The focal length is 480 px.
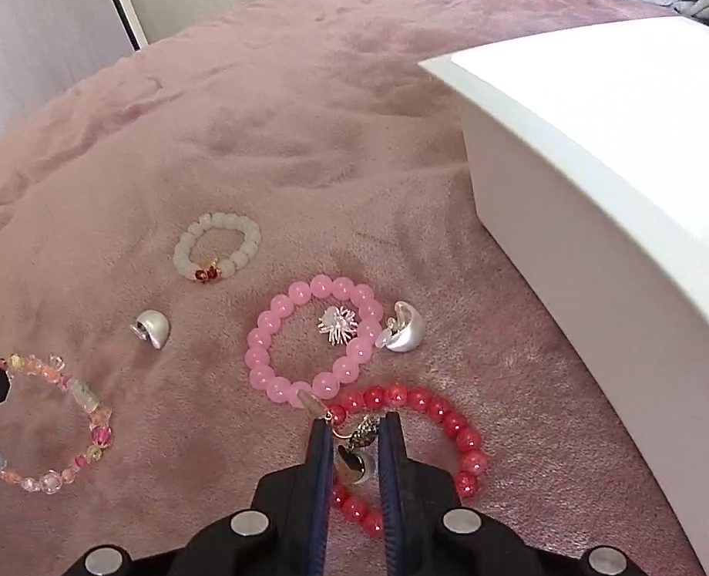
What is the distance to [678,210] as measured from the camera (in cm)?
23.4

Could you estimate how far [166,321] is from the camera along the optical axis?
26.1 centimetres

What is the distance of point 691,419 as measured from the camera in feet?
0.346

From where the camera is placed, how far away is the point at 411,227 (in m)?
0.275

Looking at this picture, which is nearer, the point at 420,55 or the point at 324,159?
the point at 324,159

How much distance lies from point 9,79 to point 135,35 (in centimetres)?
50.2

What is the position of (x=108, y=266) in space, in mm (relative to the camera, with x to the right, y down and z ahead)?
(-175, -17, 305)

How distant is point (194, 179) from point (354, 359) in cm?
22.5

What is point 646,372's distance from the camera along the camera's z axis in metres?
0.129

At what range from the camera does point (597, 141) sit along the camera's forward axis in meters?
0.255

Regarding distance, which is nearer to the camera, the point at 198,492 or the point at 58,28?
the point at 198,492

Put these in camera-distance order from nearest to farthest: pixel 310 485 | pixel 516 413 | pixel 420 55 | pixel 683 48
pixel 310 485, pixel 516 413, pixel 683 48, pixel 420 55

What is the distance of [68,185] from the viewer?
39.8 cm

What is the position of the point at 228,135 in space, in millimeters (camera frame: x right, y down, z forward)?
(-112, -137, 398)

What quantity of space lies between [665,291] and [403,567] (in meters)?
0.091

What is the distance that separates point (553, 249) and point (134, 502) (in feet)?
0.691

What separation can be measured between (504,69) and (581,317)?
128mm

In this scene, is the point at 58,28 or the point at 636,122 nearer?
the point at 636,122

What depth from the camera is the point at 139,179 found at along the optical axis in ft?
1.225

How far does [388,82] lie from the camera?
427 millimetres

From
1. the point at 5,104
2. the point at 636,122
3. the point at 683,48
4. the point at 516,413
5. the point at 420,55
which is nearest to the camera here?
the point at 516,413

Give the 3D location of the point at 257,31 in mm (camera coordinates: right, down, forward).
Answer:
(-131, -348, 565)
